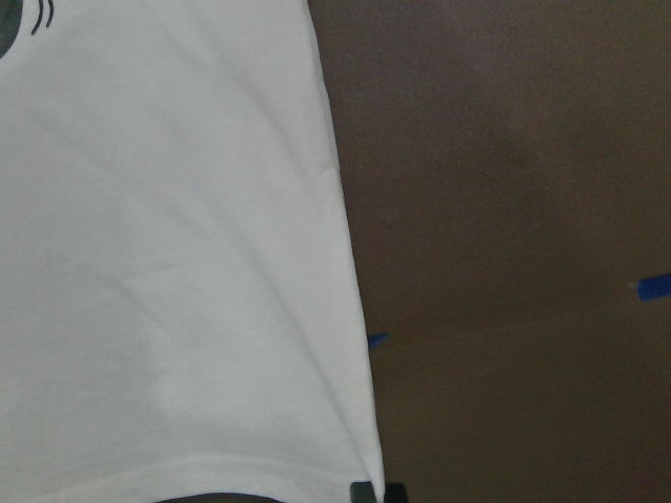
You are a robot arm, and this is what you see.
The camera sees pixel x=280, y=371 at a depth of 236 millimetres.
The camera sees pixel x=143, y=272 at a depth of 262 millimetres.
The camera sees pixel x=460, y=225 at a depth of 233 millimetres.
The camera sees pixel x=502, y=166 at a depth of 228 millimetres.
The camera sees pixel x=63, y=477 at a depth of 280 millimetres.
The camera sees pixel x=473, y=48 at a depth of 227 millimetres.
